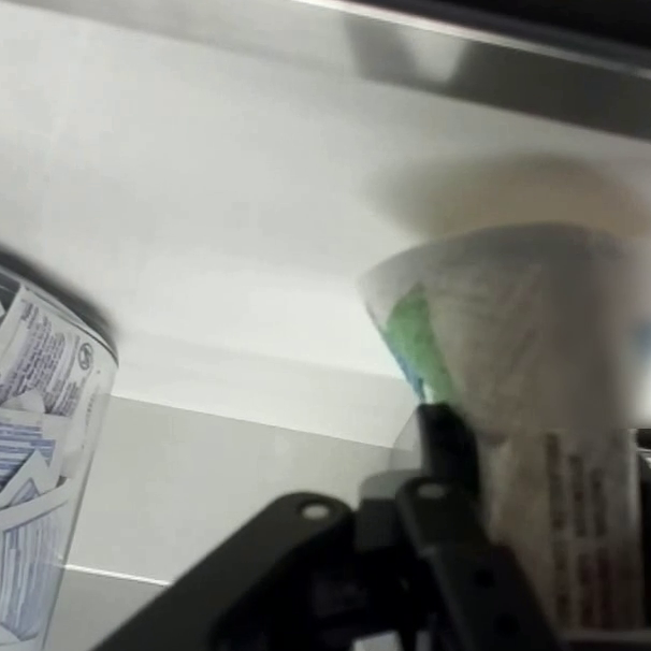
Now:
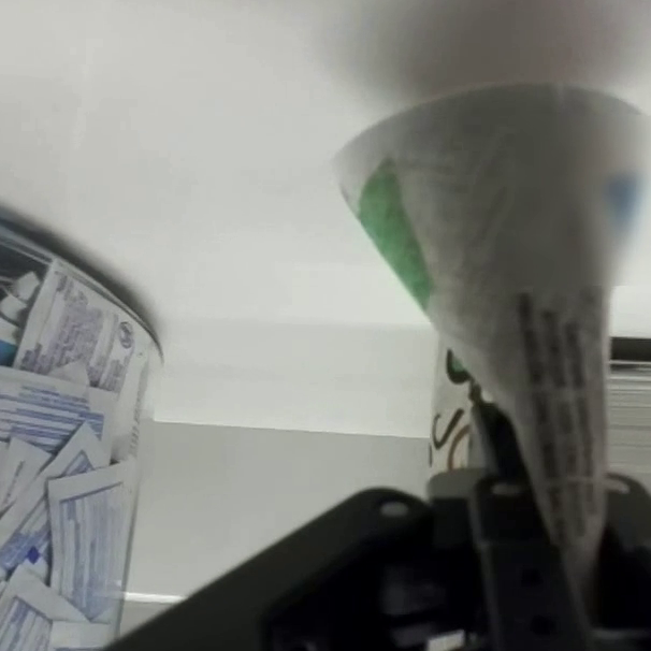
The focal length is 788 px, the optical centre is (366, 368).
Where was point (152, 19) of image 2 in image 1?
[158, 137]
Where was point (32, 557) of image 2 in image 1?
out of view
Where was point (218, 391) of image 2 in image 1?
[168, 384]
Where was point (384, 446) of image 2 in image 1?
[325, 446]
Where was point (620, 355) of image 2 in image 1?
hidden
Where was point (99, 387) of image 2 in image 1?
[53, 412]
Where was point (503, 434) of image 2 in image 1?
on the gripper
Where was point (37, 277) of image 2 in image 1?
[2, 307]
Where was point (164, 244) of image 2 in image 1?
[136, 282]
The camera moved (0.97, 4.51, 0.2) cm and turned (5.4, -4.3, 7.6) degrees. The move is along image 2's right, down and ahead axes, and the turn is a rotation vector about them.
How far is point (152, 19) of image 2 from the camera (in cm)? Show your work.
Match in image 1: (158, 137)
Lens distortion: small
Without the rotation = (158, 137) rotated by (-5.4, 4.3, -7.6) degrees = (201, 243)
Parallax in y = 243 − 19 = 224 px
Pixels from centre = 243 − 368 = -125 px
Depth = (focal length × move down − pixels from centre × move ahead) / parallax = (788 × 4.51 − (-125) × 0.2) / 224 = (3553.88 − (-25)) / 224 = 3578.88 / 224 = 16.0 cm
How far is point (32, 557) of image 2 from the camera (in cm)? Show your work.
Match in image 1: out of view, so can't triangulate
Estimated depth ≈ 22.9 cm
